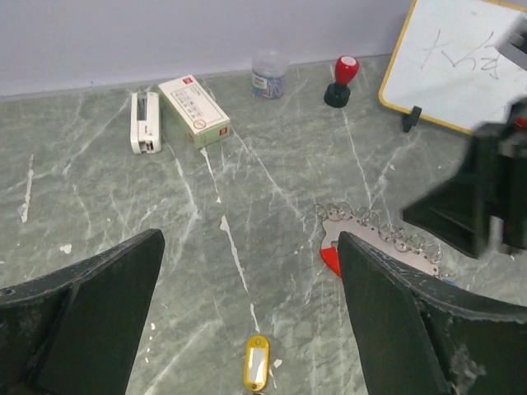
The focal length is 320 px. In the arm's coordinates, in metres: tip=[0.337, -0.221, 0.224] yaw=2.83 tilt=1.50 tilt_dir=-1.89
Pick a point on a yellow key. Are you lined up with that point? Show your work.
Yellow key: pixel (257, 357)
Going straight down, the gripper lands at: (240, 343)
Error right in the image ≈ 0.017 m
Error up in the image ≈ -0.013 m
Image right, in the arm's axes = (cos(yaw), sin(yaw)) = (cos(2.83), sin(2.83)) = (-0.952, 0.307)
Image up, in the arm's axes = (-sin(yaw), cos(yaw)) = (-0.307, -0.952)
Move = error right × image right + error up × image up = 0.017 × (-0.952, 0.307) + (-0.013) × (-0.307, -0.952) = (-0.012, 0.018) m
Goal = tip + move = (0.337, -0.221) + (-0.012, 0.018) = (0.325, -0.203) m
Distance to move = √((-0.012)² + 0.018²) = 0.022 m
Lined up (within 0.02 m)? 0.022 ≥ 0.02, so no
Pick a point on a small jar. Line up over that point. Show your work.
Small jar: pixel (269, 63)
Going straight down, the gripper lands at: (240, 343)
Error right in the image ≈ 0.021 m
Error up in the image ≈ 0.394 m
Image right, in the arm's axes = (cos(yaw), sin(yaw)) = (cos(2.83), sin(2.83)) = (-0.952, 0.307)
Image up, in the arm's axes = (-sin(yaw), cos(yaw)) = (-0.307, -0.952)
Move = error right × image right + error up × image up = 0.021 × (-0.952, 0.307) + 0.394 × (-0.307, -0.952) = (-0.141, -0.369) m
Goal = tip + move = (0.337, -0.221) + (-0.141, -0.369) = (0.196, -0.590) m
Distance to move = √((-0.141)² + (-0.369)²) = 0.395 m
Lined up before the move (within 0.02 m)? 0.395 ≥ 0.02, so no
